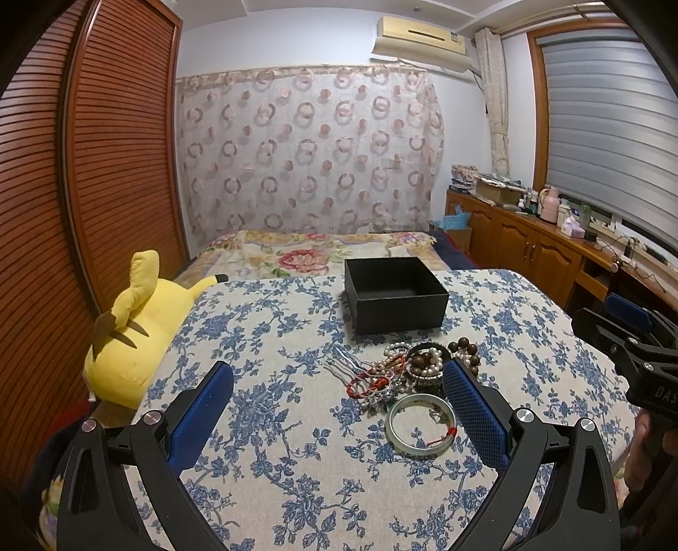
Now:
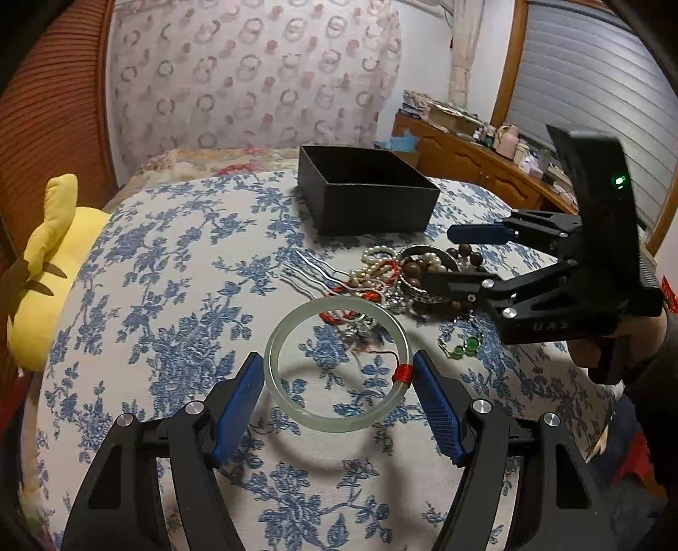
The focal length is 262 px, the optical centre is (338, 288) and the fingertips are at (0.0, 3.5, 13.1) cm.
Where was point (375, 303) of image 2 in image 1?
[384, 386]
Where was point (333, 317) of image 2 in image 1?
[355, 393]
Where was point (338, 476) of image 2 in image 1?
[338, 488]
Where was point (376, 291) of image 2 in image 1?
[387, 377]
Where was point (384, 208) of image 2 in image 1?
[404, 313]
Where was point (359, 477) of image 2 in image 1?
[351, 490]
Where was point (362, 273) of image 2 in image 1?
[380, 364]
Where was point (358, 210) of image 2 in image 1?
[383, 317]
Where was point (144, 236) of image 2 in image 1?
[226, 323]
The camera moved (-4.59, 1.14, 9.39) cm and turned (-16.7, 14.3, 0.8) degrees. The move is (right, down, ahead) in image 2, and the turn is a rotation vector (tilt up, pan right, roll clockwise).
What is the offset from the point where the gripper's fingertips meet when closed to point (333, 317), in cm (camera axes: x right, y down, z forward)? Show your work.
In image 1: (355, 393)
Lens distortion: small
Corrected for the turn = (355, 393) rotated by (16.7, -14.3, -0.8) degrees = (291, 312)
Disparity in x = 291 - 333 = -42 px
Pixels from centre = 291 - 338 = -47 px
Depth = (focal length * move right - pixels from centre * move ahead) / disparity = (262 * (-4.59) - (-47) * 9.39) / (-42) = (-1202.58 - (-441.33)) / (-42) = -761.25 / (-42) = 18.1 cm
Right of the camera = (x - centre x) * depth / focal length = (333 - 338) * 18.1 / 262 = -0.3 cm
Down from the camera = (y - centre y) * depth / focal length = (317 - 288) * 18.1 / 262 = 2.0 cm
Offset = (right, down, depth) - fingertips = (-0.3, 2.0, 18.1) - (0.0, 3.5, 13.1) = (-0.3, -1.5, 5.0) cm
Is that point where the fingertips would close? no
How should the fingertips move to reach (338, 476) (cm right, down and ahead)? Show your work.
In image 1: (338, 488)
Lens distortion: too large to triangulate
Depth by eye ~ 11.2 cm
Right of the camera ~ 0.0 cm
Down from the camera ~ 9.9 cm
Offset = (right, down, depth) - fingertips = (0.0, 9.9, 11.2) - (0.0, 3.5, 13.1) = (0.0, 6.4, -1.9) cm
Is that point where the fingertips would close? no
